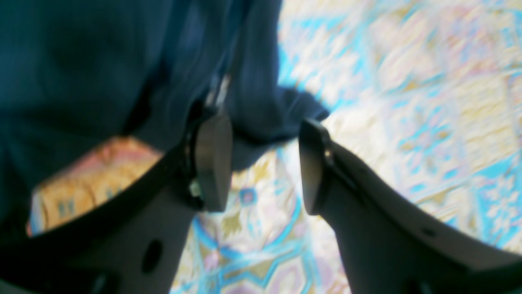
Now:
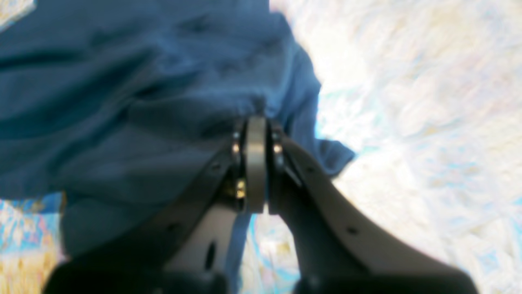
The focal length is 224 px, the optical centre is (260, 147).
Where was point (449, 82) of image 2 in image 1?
[440, 30]
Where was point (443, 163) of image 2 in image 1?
[417, 125]
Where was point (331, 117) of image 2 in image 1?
[305, 56]
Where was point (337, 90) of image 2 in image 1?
[317, 17]
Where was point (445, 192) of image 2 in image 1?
[413, 157]
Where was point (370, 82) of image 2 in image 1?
[357, 13]
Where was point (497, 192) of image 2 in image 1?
[459, 159]
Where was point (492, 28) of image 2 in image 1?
out of view
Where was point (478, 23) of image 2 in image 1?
out of view
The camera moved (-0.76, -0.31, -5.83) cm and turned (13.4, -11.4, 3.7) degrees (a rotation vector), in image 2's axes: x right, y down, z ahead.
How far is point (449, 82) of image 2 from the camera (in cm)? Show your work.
Same point in image 1: (440, 30)
Lens distortion: small
With the camera's turn undone = (440, 30) rotated by (-13.4, 11.4, -3.7) degrees = (494, 62)
Shift in x = 494 − 449 = 45 px
Pixels from centre = 494 − 260 = 234 px
Depth = (focal length × move right − pixels from centre × move ahead) ÷ shift = (224 × (-0.76) − 234 × (-5.83)) ÷ 45 = (-170.24 − (-1364.22)) ÷ 45 = 1193.98 ÷ 45 = 26.5 cm
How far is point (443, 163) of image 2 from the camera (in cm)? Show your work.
Same point in image 1: (417, 125)
Lens distortion: small
With the camera's turn undone = (417, 125) rotated by (-13.4, 11.4, -3.7) degrees = (495, 165)
Shift in x = 495 − 443 = 52 px
Pixels from centre = 495 − 260 = 235 px
Depth = (focal length × move right − pixels from centre × move ahead) ÷ shift = (224 × (-0.76) − 235 × (-5.83)) ÷ 52 = (-170.24 − (-1370.05)) ÷ 52 = 1199.81 ÷ 52 = 23.1 cm
